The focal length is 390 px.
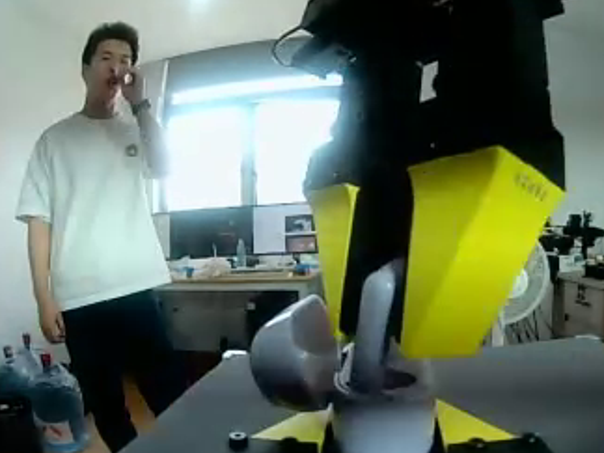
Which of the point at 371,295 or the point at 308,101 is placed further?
the point at 308,101

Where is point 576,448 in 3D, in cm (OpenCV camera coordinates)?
(24.8, 20.9, 25.5)

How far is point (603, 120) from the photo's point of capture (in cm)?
227.6

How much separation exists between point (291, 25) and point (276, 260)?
1.744 m

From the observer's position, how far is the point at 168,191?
3284 millimetres

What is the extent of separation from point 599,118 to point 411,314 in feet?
10.652

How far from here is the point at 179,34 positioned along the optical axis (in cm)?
271.5

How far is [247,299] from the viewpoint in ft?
9.298

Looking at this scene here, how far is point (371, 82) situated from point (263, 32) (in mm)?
3083

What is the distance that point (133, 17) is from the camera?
7.895ft

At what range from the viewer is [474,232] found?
0.193 feet

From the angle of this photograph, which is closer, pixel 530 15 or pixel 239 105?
pixel 530 15

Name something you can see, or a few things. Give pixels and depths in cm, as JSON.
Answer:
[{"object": "case", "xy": [377, 450], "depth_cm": 7.9}]

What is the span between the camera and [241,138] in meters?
3.124

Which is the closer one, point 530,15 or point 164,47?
point 530,15

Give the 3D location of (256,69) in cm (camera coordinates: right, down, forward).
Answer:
(-41.0, -126.3, 300.9)

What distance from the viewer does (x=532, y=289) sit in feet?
3.487

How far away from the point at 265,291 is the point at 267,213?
0.597m
